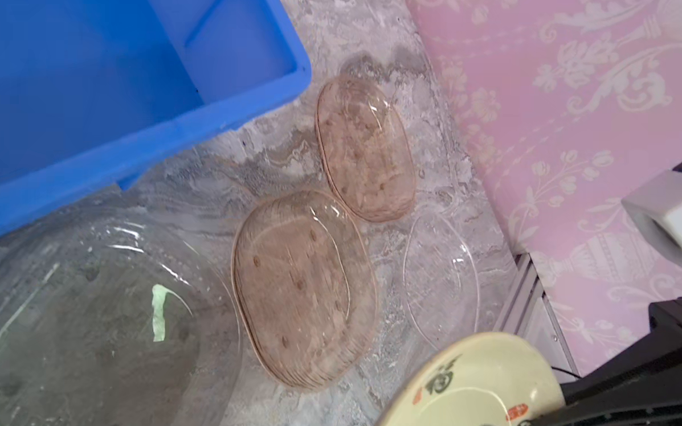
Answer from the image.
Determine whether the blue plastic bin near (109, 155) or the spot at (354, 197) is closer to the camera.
the blue plastic bin near (109, 155)
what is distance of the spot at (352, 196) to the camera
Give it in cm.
39.6 cm
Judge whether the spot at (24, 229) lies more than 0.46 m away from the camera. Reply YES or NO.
NO
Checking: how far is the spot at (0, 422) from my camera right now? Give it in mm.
164 mm
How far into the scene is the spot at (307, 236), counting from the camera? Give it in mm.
338 mm
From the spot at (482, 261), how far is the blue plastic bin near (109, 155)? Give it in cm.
51.7 cm
